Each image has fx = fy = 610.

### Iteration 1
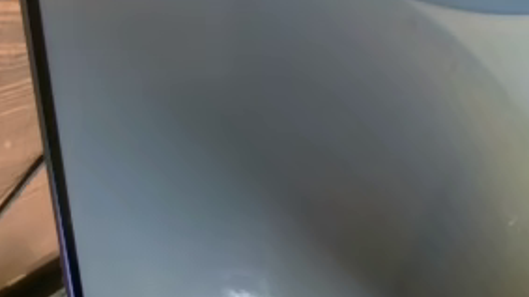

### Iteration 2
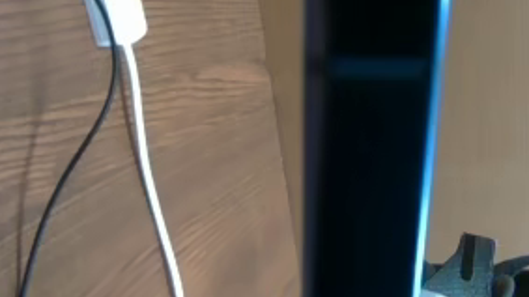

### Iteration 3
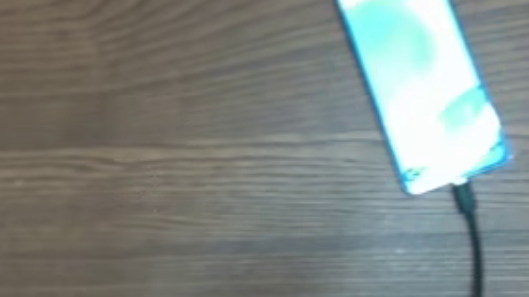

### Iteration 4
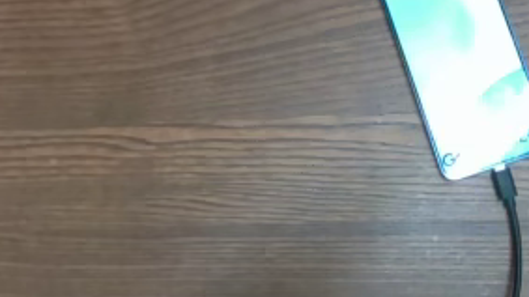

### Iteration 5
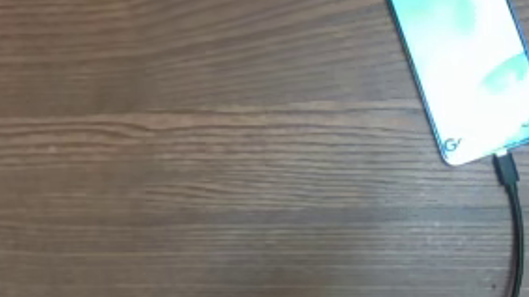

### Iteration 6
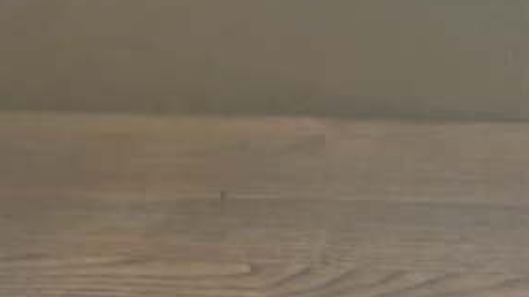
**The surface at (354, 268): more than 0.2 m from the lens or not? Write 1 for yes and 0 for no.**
1

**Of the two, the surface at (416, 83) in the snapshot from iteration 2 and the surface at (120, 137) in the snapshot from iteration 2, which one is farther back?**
surface at (120, 137) in the snapshot from iteration 2

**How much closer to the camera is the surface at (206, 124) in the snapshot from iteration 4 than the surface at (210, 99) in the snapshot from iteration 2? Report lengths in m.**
0.386

